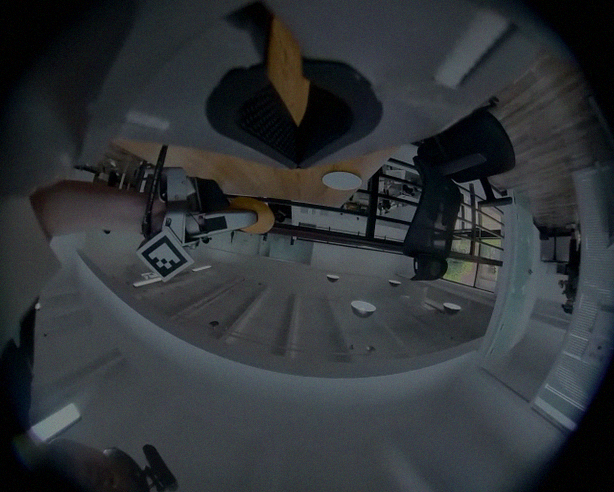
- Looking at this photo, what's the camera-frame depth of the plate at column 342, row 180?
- 0.53m
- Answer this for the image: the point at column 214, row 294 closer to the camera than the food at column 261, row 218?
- nope
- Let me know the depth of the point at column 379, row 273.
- 6.33m
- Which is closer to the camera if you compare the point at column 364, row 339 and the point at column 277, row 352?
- the point at column 277, row 352
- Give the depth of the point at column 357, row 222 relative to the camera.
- 6.32m
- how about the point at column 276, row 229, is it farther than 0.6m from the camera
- yep
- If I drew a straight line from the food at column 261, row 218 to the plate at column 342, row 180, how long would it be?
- 0.41m
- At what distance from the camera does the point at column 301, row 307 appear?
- 5.28m
